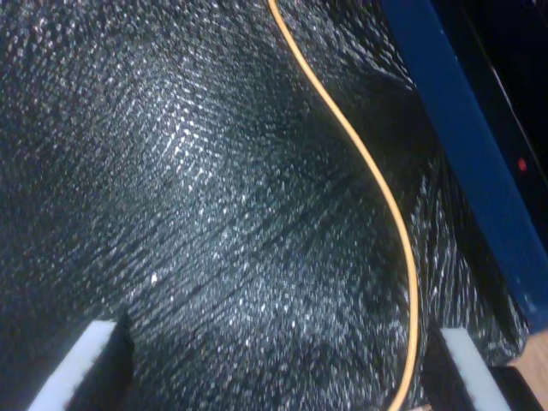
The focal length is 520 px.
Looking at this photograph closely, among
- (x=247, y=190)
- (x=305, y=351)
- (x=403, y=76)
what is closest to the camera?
(x=305, y=351)

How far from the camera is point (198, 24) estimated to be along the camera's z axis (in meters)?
0.487

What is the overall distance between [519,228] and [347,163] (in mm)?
180

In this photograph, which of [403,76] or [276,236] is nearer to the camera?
[276,236]

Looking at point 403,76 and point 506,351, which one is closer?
point 506,351

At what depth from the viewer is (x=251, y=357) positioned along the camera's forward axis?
0.402 meters

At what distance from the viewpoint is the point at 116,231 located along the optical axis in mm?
429

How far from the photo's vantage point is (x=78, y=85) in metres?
0.461

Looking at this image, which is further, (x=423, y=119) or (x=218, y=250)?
(x=423, y=119)

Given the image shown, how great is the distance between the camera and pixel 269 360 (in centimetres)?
40.2

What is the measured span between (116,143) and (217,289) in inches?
6.06

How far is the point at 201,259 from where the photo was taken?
42.7 cm

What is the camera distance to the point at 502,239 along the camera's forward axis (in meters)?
0.493

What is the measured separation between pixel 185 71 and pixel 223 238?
0.523ft

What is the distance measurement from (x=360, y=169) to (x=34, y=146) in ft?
0.915

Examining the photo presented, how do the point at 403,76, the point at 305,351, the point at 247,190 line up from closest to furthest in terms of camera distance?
the point at 305,351
the point at 247,190
the point at 403,76

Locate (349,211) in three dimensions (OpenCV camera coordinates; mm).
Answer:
(60, 7, 447)

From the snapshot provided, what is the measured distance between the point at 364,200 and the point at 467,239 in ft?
0.296

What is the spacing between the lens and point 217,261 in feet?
1.401

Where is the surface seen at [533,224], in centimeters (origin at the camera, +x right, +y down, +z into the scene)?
(23.9, 2.0, 49.6)

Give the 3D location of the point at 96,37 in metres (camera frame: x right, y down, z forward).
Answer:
(-0.166, -0.151, 0.474)

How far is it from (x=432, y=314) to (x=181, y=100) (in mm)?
280

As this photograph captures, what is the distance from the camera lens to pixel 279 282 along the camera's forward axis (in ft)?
1.386
